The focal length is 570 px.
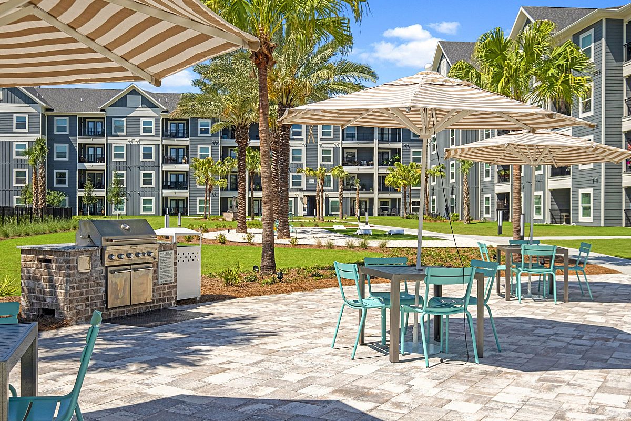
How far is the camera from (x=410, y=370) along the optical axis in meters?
6.24

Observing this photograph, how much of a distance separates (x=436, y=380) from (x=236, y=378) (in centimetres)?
204

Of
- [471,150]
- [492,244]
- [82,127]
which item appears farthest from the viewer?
[82,127]

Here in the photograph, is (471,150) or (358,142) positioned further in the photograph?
(358,142)

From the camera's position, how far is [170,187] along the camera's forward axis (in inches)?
2389

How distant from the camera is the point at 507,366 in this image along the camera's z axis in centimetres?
641

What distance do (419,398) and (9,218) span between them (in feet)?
98.4

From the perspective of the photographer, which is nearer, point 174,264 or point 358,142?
point 174,264

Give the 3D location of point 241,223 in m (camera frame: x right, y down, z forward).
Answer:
(-3.98, 0.72, 30.55)

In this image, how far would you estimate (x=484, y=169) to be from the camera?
50.9 m

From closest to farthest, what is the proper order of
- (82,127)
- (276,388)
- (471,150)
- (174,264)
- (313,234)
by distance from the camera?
(276,388) → (174,264) → (471,150) → (313,234) → (82,127)

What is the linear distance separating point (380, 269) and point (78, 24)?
449 centimetres

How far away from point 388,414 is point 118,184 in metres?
54.8

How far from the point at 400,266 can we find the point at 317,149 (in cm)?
5844

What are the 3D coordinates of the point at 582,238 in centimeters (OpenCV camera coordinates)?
(1255, 132, 2681)

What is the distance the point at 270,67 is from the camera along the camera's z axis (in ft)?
47.2

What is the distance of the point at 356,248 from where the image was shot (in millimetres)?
23391

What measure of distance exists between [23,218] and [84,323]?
84.9ft

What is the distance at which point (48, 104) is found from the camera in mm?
56094

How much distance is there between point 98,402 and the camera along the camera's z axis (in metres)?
4.98

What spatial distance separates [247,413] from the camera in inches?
188

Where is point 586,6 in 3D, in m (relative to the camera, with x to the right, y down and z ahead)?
(20.69, -15.59, 43.59)
